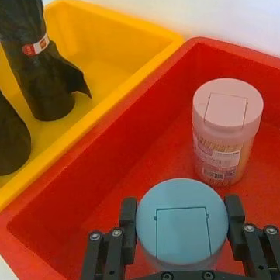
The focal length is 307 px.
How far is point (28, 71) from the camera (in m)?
0.276
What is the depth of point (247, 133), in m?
0.210
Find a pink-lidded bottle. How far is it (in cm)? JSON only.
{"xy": [226, 130], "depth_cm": 20.4}
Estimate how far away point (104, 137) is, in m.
0.224
